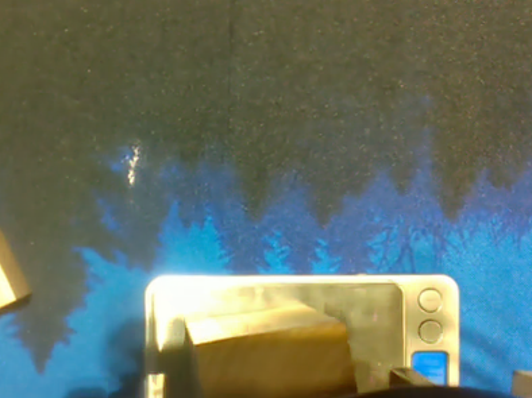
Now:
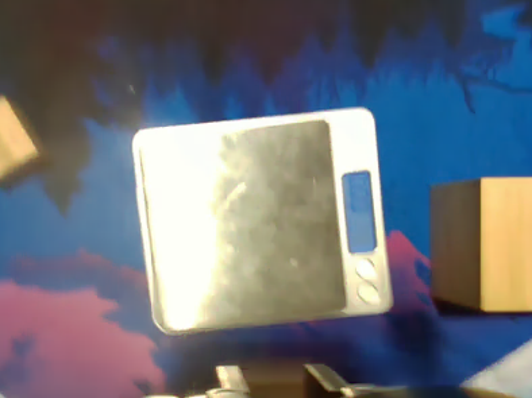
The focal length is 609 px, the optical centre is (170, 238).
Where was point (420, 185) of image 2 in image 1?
[502, 372]
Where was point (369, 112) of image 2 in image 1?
[451, 279]
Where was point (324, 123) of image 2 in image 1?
[395, 286]
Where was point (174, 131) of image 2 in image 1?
[200, 279]
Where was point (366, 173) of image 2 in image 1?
[442, 357]
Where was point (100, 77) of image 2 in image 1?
[109, 197]
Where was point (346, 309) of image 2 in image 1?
out of view
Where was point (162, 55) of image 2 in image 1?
[192, 177]
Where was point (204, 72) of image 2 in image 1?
[244, 203]
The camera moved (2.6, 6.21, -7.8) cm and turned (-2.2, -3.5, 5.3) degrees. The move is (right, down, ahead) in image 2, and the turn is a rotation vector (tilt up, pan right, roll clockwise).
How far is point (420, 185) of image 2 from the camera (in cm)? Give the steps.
Same point in image 1: (502, 372)
Lens distortion: small
Without the rotation = (502, 372) rotated by (2.2, 3.5, -5.3) degrees = (560, 318)
Parallax in x = 560 - 420 = 140 px
Pixels from centre = 560 - 170 = 390 px
Depth = (focal length * move right - pixels from centre * move ahead) / parallax = (609 * 2.6 - 390 * (-7.8)) / 140 = (1583.4 - (-3042)) / 140 = 4625.4 / 140 = 33.0 cm
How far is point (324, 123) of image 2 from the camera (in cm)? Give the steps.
Same point in image 1: (395, 286)
Lens distortion: small
Without the rotation = (395, 286) rotated by (2.2, 3.5, -5.3) degrees = (440, 240)
Parallax in y = 240 - 123 = 117 px
Pixels from centre = 240 - 238 = 2 px
Depth = (focal length * move down - pixels from centre * move ahead) / parallax = (609 * 6.21 - 2 * (-7.8)) / 117 = (3781.89 - (-15.6)) / 117 = 3797.49 / 117 = 32.5 cm
